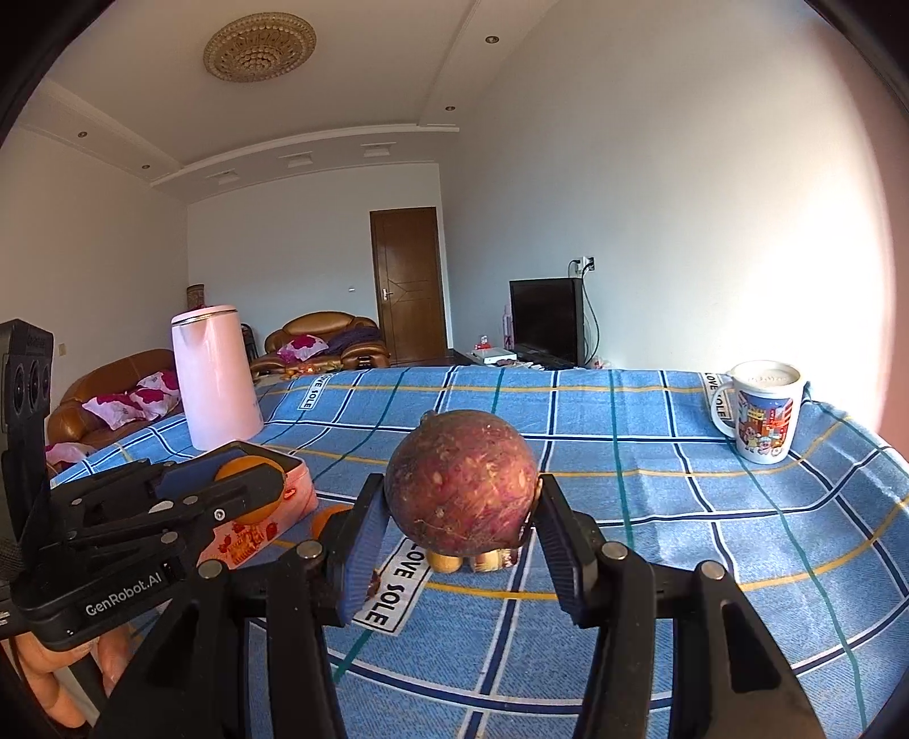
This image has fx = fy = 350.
Jaw opening for the reddish-brown round fruit at (462, 476)? Give it in m. Answer in JSON.

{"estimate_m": 0.046}

How far from the camera would you say the reddish-brown round fruit at (462, 476) is? Give it in m. Answer in JSON.

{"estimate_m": 0.094}

